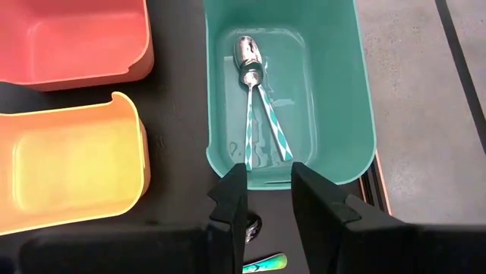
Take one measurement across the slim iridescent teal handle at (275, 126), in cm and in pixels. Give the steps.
Actual size ≈ 12.1 cm
Edges: (259, 86), (288, 159)
Size in the image = √((288 - 259)² + (159 - 86)²) = 79 px
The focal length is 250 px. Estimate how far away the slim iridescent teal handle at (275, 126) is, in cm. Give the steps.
Distance = focal length · actual size / size in the image = 250 · 12.1 / 79 = 38.3 cm
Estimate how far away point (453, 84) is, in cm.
138.1
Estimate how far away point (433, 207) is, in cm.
124.2
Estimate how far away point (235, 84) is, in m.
0.393
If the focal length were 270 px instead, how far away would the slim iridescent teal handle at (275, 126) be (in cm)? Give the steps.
Distance = focal length · actual size / size in the image = 270 · 12.1 / 79 = 41.4 cm
